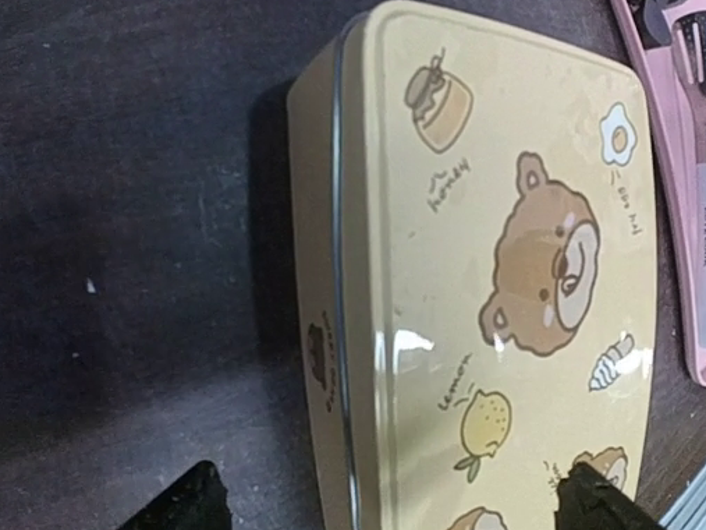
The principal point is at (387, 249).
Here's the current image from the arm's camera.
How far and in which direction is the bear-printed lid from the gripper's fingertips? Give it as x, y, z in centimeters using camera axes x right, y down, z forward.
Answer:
3.1, -6.8, 2.7
